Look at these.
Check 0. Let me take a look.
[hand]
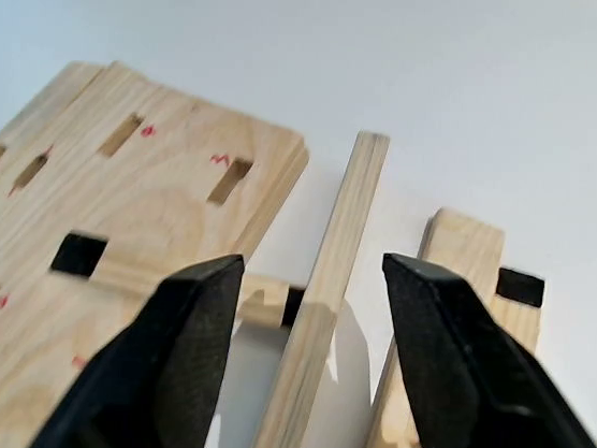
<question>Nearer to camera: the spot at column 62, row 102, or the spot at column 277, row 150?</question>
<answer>The spot at column 277, row 150.</answer>
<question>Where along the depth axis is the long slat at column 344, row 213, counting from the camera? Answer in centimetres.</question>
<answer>Approx. 18.3 cm.</answer>
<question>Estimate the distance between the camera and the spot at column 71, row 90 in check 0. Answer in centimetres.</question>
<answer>Approx. 24.7 cm.</answer>
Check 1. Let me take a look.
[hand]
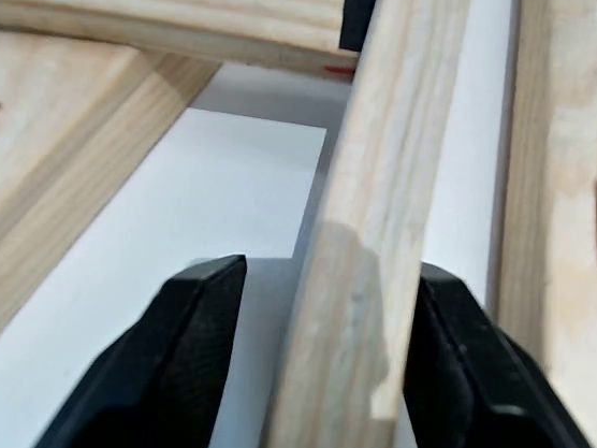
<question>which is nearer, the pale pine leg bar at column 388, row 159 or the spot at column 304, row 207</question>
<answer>The pale pine leg bar at column 388, row 159.</answer>
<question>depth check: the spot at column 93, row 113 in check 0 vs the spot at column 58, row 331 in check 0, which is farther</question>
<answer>The spot at column 93, row 113 in check 0.</answer>
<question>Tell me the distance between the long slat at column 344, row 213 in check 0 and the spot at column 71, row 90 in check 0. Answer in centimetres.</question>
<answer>Approx. 21.8 cm.</answer>
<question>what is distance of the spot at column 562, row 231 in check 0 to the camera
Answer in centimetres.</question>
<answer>Approx. 18.5 cm.</answer>
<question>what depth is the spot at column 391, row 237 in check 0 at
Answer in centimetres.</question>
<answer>Approx. 19.2 cm.</answer>
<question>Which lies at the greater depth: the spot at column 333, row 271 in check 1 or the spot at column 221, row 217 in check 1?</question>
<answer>The spot at column 221, row 217 in check 1.</answer>
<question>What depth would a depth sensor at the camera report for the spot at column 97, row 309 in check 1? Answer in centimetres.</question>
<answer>Approx. 9.8 cm.</answer>
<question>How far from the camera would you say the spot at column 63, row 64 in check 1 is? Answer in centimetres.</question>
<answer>Approx. 9.7 cm.</answer>
